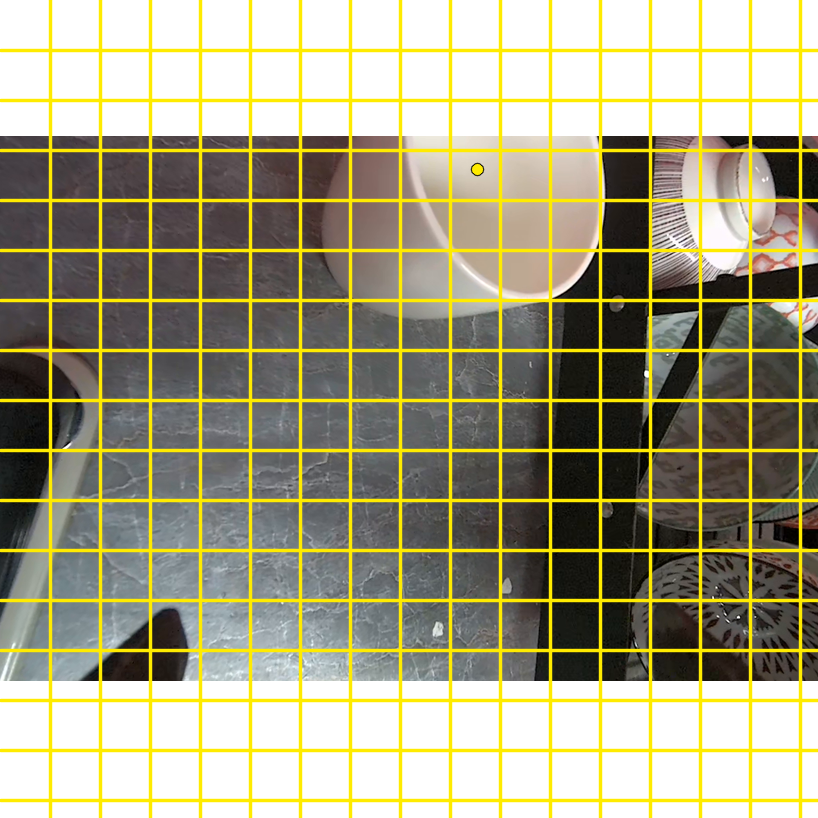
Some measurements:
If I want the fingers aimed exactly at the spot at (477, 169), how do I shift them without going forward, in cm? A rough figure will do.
right 3, up 7
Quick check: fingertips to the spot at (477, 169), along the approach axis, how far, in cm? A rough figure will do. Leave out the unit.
15
